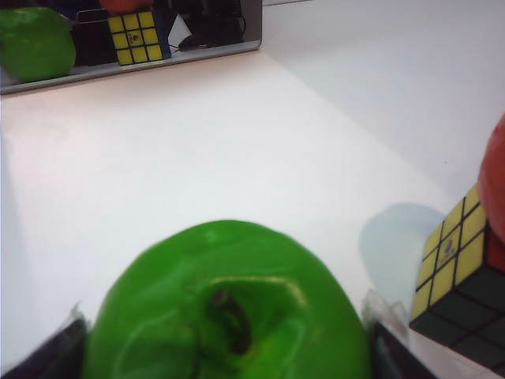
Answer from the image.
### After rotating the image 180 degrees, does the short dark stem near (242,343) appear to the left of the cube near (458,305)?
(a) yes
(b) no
(b)

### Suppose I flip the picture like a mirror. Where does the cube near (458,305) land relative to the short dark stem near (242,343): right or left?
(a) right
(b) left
(b)

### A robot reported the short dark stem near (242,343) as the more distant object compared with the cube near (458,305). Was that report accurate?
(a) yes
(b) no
(b)

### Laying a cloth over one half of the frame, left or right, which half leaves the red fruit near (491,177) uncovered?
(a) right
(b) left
(b)

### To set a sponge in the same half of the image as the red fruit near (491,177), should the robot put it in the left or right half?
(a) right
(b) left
(a)

